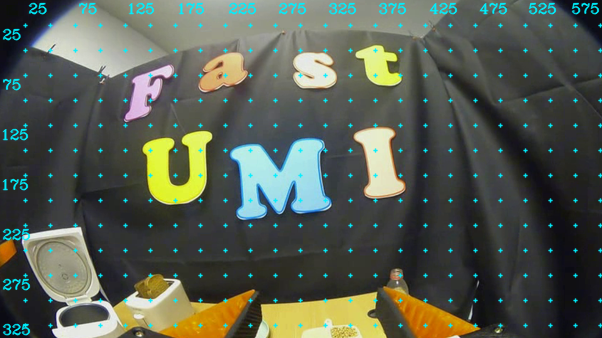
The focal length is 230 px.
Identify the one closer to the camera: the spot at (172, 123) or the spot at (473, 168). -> The spot at (473, 168)
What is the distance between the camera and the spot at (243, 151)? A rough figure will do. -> 84 centimeters
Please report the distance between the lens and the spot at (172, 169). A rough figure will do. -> 82 centimeters
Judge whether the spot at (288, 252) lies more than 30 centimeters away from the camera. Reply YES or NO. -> YES
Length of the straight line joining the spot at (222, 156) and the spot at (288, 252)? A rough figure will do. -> 47 centimeters
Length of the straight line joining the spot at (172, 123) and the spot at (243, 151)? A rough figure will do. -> 37 centimeters
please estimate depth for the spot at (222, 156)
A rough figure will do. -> 84 centimeters
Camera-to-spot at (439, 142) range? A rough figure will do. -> 78 centimeters
